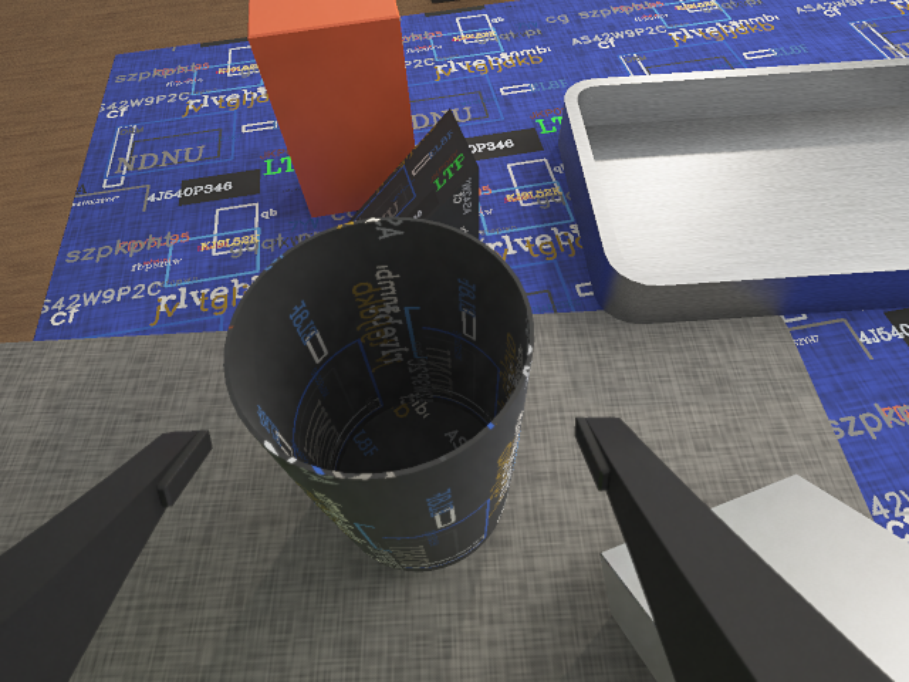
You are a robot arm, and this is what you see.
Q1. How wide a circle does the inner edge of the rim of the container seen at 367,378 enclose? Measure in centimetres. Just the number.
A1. 7.1

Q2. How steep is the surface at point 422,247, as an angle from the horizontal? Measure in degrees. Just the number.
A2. 90

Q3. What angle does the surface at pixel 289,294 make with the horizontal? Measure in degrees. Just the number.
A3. 90

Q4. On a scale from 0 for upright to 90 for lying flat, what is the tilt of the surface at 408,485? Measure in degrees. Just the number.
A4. 0

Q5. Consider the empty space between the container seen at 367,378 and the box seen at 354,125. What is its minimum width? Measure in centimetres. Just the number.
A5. 12.7

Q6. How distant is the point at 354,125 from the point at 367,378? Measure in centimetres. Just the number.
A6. 13.3

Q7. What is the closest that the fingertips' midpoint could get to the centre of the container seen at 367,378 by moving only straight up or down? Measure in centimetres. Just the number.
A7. 3.4

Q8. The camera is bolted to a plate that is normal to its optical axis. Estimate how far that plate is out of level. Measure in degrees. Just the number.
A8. 33

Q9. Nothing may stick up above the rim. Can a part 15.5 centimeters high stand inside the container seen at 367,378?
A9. no

